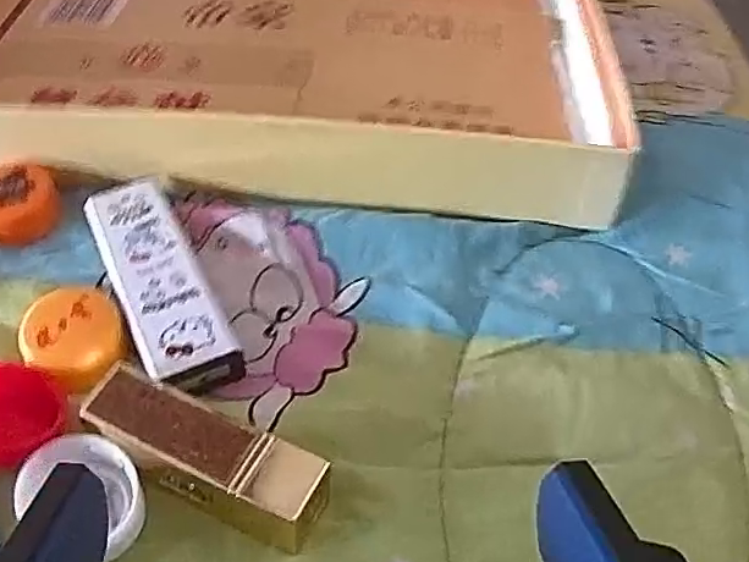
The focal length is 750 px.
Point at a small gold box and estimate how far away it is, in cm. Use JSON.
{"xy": [248, 478], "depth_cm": 16.1}
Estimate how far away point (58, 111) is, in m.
0.224
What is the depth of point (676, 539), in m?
0.163
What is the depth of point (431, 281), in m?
0.219
